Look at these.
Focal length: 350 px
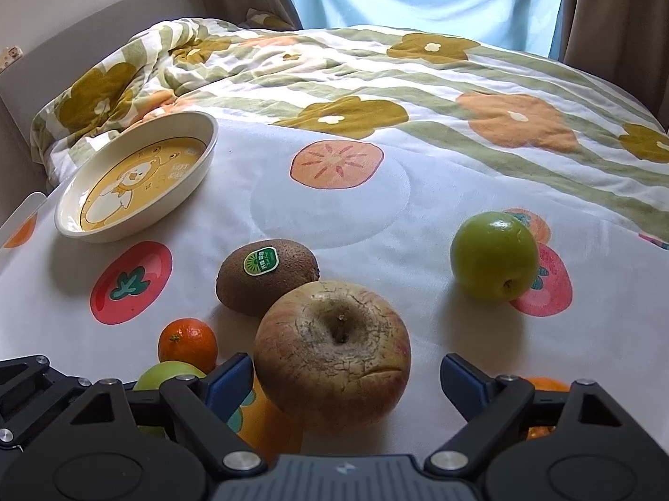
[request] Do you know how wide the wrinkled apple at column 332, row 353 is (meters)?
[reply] 0.060 metres.
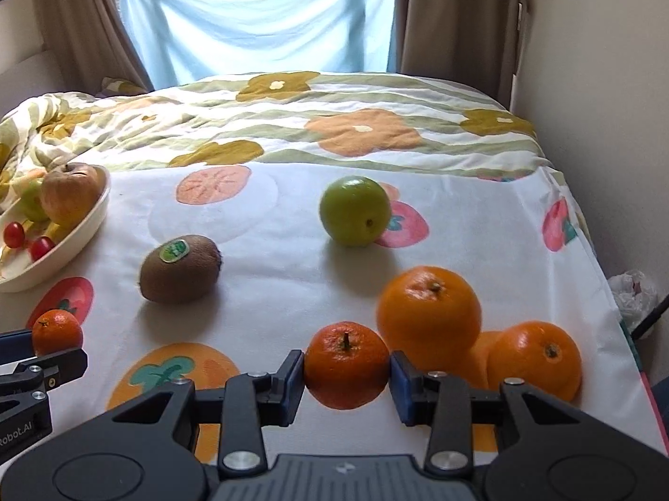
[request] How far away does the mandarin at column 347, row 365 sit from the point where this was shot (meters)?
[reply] 0.119 metres.
